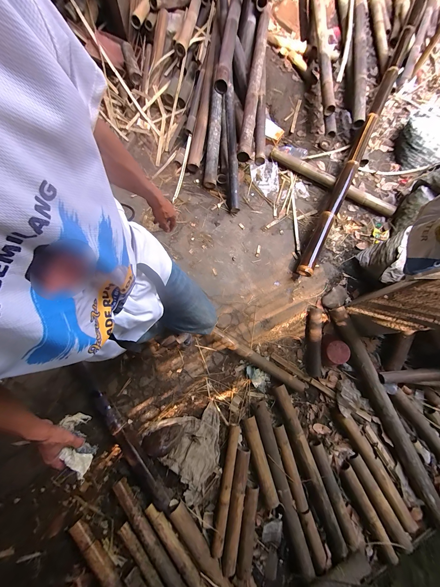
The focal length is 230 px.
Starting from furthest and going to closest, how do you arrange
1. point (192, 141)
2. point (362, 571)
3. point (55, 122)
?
point (192, 141)
point (362, 571)
point (55, 122)

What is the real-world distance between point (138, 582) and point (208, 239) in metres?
1.812

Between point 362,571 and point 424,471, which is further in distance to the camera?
point 424,471

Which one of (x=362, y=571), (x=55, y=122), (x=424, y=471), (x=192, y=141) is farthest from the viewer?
(x=192, y=141)

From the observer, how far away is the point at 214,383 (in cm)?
137.0

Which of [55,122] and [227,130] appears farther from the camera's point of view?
[227,130]

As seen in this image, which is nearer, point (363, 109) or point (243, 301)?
point (243, 301)

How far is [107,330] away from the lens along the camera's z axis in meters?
0.381

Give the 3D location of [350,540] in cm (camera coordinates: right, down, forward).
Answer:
(64.9, 123.0, 113.3)

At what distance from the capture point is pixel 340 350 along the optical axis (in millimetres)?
1313

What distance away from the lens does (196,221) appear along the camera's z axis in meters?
1.557

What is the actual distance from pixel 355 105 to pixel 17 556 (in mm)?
3328

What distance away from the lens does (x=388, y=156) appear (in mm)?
1702

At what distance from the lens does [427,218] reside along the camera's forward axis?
0.837 meters

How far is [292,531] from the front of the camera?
3.670 feet

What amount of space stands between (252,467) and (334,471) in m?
0.444

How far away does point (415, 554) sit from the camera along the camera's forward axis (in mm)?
1121

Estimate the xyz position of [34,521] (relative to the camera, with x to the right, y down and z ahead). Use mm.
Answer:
(-916, 1127, 1124)

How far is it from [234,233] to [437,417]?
1584mm

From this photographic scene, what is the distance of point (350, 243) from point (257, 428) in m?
1.325

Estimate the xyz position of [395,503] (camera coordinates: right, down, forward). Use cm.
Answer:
(90.8, 108.7, 118.0)

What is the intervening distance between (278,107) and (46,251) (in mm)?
2236

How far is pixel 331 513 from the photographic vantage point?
114.5cm
